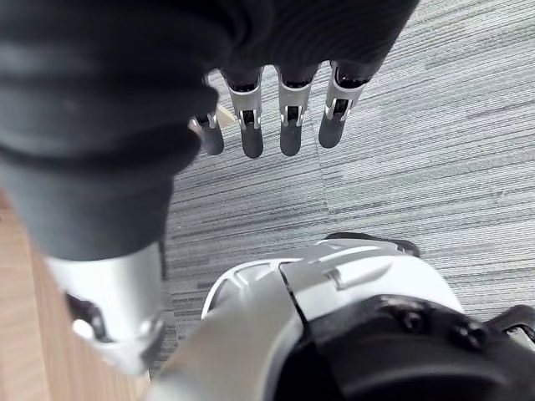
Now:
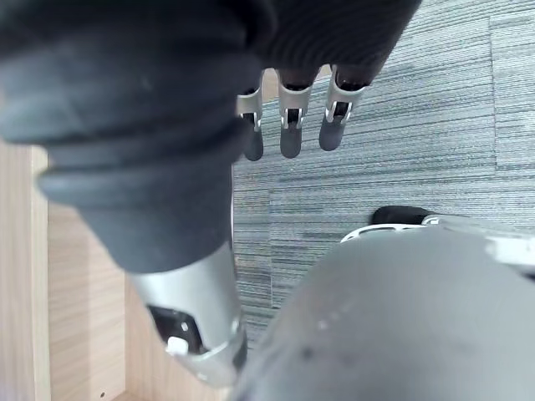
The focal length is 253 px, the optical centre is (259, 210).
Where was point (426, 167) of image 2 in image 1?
[280, 216]
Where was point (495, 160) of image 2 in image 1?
[326, 206]
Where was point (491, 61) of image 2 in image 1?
[312, 125]
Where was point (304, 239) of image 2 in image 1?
[199, 290]
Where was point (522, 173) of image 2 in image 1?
[347, 215]
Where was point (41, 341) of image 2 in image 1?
out of view
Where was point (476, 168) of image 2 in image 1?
[315, 214]
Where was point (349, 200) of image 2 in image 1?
[228, 250]
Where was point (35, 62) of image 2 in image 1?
out of view
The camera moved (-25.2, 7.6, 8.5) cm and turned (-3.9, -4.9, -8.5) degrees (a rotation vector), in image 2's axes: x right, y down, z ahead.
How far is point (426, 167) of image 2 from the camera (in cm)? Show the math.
Match in image 1: (280, 216)
Lens distortion: small
With the camera's turn undone = (280, 216) rotated by (3.9, 4.9, 8.5) degrees = (302, 203)
Shift in x = 302 − 426 = -124 px
Pixels from centre = 302 − 259 = 43 px
Depth = (focal length × move right − pixels from centre × move ahead) / shift = (253 × (-25.2) − 43 × 8.5) / (-124) = (-6375.6 − 365.5) / (-124) = -6741.1 / (-124) = 54.4 cm
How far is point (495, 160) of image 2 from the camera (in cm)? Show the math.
Match in image 1: (326, 206)
Lens distortion: small
With the camera's turn undone = (326, 206) rotated by (3.9, 4.9, 8.5) degrees = (351, 200)
Shift in x = 351 − 495 = -144 px
Pixels from centre = 351 − 259 = 92 px
Depth = (focal length × move right − pixels from centre × move ahead) / shift = (253 × (-25.2) − 92 × 8.5) / (-144) = (-6375.6 − 782) / (-144) = -7157.6 / (-144) = 49.7 cm
